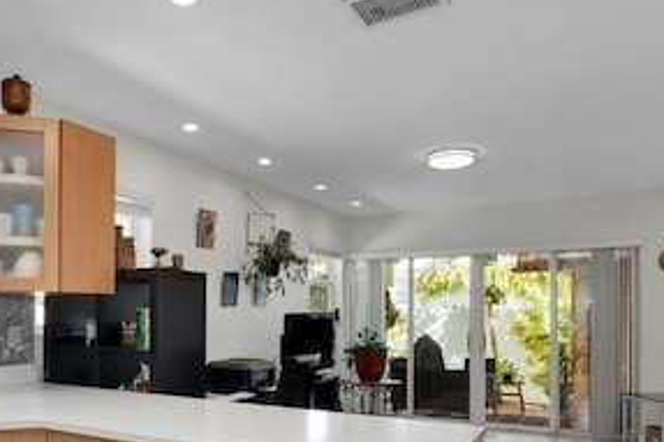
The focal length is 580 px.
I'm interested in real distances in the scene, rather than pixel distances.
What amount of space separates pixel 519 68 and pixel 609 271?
403 centimetres

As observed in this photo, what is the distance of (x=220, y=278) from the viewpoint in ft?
16.0

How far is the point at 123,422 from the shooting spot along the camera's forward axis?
1.96 metres

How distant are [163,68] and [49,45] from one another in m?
0.56

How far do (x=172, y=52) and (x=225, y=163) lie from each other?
6.72 ft

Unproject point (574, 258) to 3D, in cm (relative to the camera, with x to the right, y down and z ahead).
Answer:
(260, 48, 668)

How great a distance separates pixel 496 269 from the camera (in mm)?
6959

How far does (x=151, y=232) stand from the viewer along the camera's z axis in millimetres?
4164

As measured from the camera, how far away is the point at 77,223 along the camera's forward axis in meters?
2.72

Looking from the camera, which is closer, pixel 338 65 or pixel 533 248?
pixel 338 65

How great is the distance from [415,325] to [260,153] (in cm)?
356

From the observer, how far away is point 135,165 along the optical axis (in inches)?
161

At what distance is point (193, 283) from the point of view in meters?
3.35

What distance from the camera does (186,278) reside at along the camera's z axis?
3.28 meters

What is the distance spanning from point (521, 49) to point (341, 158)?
80.1 inches

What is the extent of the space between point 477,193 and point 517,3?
391cm

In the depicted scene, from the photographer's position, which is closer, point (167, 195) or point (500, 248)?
point (167, 195)

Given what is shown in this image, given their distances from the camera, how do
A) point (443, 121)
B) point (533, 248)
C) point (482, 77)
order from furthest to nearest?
point (533, 248)
point (443, 121)
point (482, 77)

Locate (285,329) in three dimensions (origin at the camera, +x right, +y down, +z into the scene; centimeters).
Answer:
(-47, 107, 542)

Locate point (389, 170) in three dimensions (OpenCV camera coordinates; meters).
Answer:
(0.47, -0.40, 5.33)

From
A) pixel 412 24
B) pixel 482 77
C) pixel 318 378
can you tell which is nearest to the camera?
pixel 412 24

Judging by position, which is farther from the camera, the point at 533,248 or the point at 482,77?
the point at 533,248

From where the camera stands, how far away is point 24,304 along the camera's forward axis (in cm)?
306
